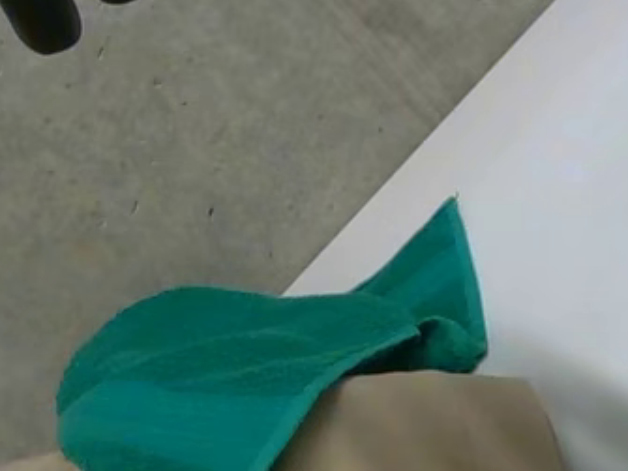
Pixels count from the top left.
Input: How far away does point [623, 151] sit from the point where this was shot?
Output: 391 mm
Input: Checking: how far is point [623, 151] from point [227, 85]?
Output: 362 mm
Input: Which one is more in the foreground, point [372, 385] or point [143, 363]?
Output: Point [372, 385]
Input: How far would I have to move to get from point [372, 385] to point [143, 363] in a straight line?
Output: 121 mm
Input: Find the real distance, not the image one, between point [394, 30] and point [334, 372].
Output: 447 mm
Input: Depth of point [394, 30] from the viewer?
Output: 672 mm
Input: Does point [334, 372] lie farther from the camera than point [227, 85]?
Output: No
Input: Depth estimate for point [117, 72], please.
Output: 623 mm
